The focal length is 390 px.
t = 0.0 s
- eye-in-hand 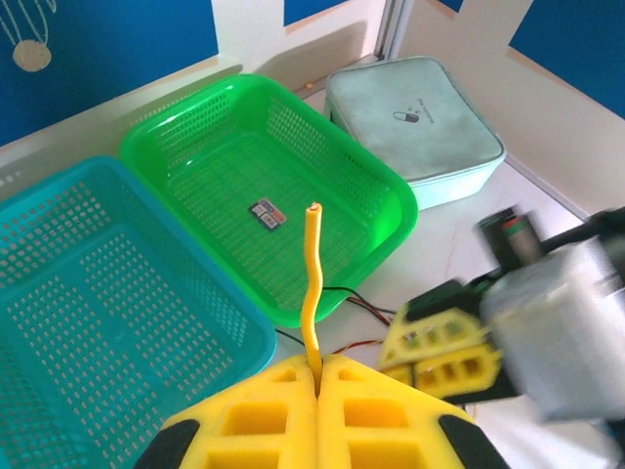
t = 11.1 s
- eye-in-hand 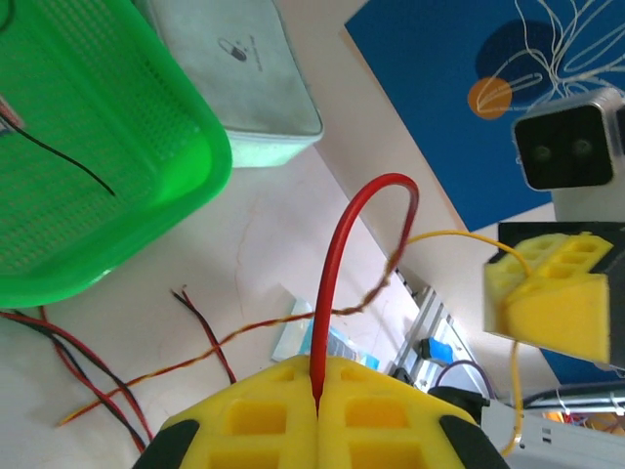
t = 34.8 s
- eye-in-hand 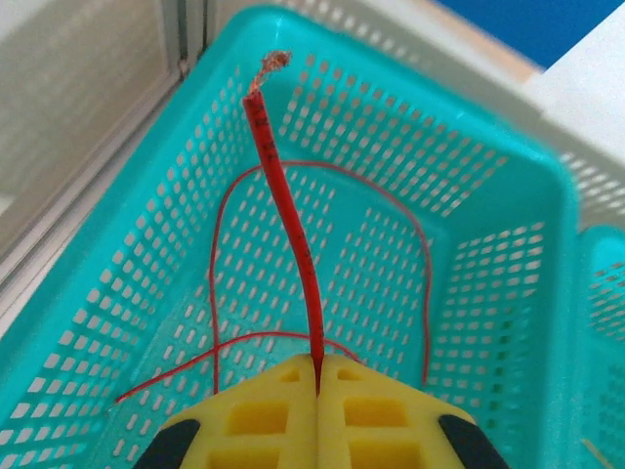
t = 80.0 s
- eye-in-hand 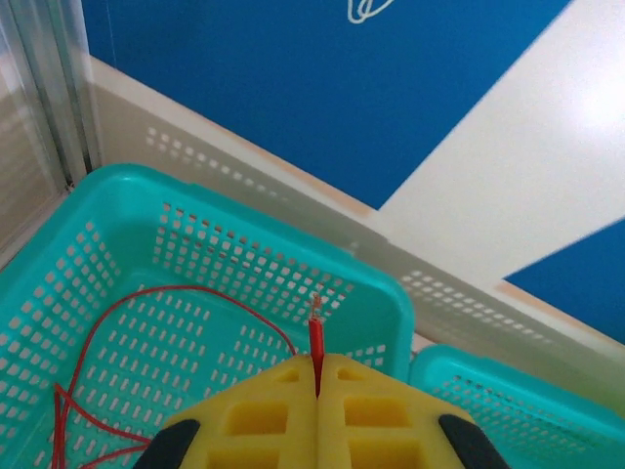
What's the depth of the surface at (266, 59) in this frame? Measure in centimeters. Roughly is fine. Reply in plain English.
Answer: Roughly 24 centimetres from the viewpoint.
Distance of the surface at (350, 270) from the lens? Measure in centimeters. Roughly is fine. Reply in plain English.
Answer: Around 30 centimetres.
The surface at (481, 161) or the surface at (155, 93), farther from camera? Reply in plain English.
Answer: The more distant is the surface at (155, 93).
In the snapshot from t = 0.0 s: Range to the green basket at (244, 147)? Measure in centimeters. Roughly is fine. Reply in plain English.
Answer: It's about 65 centimetres away.
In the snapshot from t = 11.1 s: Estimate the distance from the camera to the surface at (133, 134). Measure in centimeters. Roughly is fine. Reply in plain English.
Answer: 43 centimetres or so.
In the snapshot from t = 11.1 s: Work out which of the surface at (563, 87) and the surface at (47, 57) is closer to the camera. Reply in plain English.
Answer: The surface at (47, 57) is in front.
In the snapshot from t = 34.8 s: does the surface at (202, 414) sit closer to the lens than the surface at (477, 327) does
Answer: Yes.
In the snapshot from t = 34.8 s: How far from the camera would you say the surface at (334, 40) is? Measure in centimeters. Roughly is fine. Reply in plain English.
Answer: The surface at (334, 40) sits about 25 centimetres away.
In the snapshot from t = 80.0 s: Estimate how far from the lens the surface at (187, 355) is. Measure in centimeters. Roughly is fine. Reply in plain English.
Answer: I'd estimate 33 centimetres.
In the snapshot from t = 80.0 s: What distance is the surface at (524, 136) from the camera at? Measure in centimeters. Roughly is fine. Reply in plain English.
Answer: 22 centimetres or so.
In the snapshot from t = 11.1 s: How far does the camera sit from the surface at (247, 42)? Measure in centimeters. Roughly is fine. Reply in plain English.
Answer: It's 50 centimetres away.
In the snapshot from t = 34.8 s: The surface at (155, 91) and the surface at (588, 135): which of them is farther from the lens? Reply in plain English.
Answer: I'd go with the surface at (155, 91).
